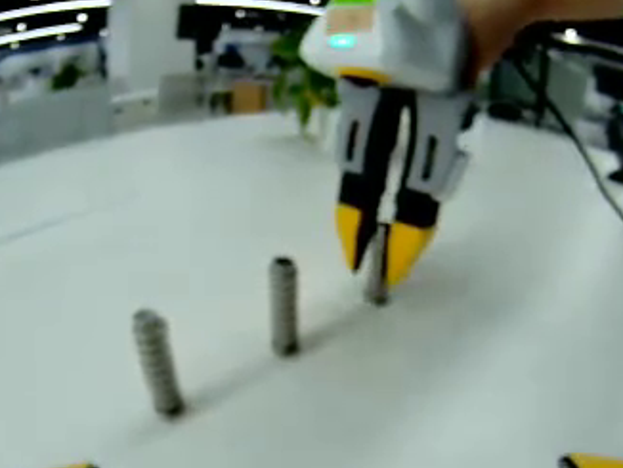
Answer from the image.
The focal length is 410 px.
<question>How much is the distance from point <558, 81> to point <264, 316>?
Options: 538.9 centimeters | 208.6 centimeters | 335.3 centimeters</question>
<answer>538.9 centimeters</answer>
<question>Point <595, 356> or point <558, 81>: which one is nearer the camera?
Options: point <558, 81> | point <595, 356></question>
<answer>point <595, 356></answer>
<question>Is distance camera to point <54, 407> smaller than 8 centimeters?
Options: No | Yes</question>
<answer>No</answer>
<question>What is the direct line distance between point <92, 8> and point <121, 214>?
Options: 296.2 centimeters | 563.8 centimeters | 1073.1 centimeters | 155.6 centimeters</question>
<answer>563.8 centimeters</answer>
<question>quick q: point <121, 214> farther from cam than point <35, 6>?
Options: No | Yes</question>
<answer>No</answer>
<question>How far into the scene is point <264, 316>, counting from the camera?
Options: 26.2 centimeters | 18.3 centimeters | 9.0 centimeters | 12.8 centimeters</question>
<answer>26.2 centimeters</answer>
